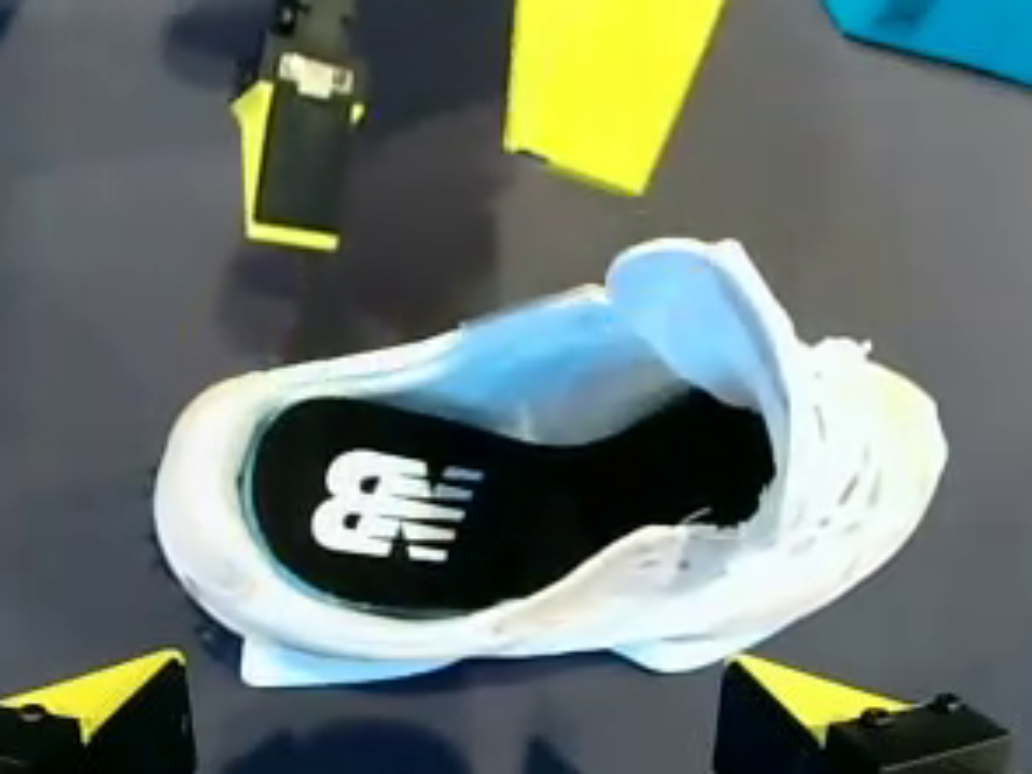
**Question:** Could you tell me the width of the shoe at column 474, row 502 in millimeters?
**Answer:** Around 92 millimetres, I'd say.

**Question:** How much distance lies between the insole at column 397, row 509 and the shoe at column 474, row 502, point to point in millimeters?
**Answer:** Somewhere around 28 millimetres.

